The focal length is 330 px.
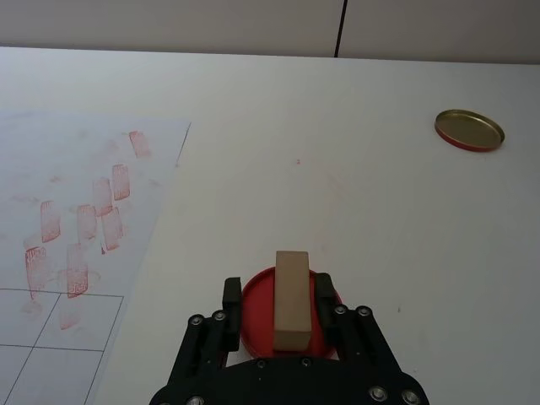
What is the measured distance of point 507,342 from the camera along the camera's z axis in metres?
0.203

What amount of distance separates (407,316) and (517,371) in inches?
2.56

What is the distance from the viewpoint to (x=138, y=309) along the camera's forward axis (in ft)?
0.701

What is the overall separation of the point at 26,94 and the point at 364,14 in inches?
15.14

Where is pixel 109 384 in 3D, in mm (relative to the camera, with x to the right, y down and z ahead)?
(-91, 103, 186)

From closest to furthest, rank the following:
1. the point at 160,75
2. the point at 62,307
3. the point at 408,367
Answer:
1. the point at 408,367
2. the point at 62,307
3. the point at 160,75

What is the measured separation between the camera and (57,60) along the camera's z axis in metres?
0.394

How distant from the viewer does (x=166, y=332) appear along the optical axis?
0.670ft

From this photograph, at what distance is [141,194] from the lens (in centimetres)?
27.3

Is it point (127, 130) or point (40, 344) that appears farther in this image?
point (127, 130)

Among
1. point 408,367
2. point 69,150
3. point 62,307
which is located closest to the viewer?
point 408,367

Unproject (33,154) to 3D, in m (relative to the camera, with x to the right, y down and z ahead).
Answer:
(-0.212, -0.043, 0.293)

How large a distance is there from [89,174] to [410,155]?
0.947 ft

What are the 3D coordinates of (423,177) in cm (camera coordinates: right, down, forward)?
(13.6, -2.2, 29.4)

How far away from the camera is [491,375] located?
7.50 inches

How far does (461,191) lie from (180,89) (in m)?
0.298

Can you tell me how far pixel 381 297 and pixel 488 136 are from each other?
0.221 m

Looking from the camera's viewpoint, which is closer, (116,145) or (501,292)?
(501,292)

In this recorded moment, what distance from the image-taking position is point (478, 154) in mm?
315

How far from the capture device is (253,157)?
0.994ft

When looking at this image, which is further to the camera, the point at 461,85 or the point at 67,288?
the point at 461,85

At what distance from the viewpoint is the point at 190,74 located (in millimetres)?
382

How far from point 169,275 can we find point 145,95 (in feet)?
0.707
